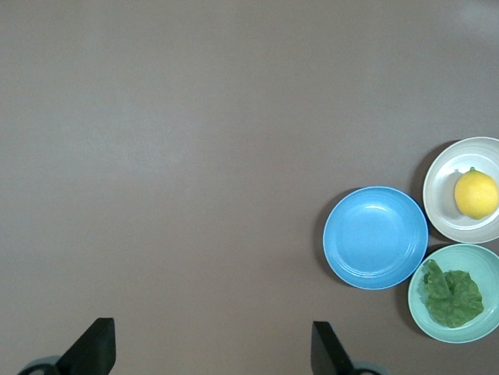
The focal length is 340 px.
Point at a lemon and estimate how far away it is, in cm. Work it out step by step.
Location: (476, 194)
Endpoints: (466, 215), (487, 175)
Span in the image = sqrt((487 - 466)^2 + (215 - 175)^2) = 45 px
Physical span ≈ 7.9 cm
Distance from the camera = focal length * physical span / span in the image = 340 * 7.9 / 45 = 59.7 cm
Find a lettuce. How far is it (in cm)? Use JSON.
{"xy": [451, 295], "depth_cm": 64.7}
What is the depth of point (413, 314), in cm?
64.8
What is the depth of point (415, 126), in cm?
62.7
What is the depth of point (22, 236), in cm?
66.4
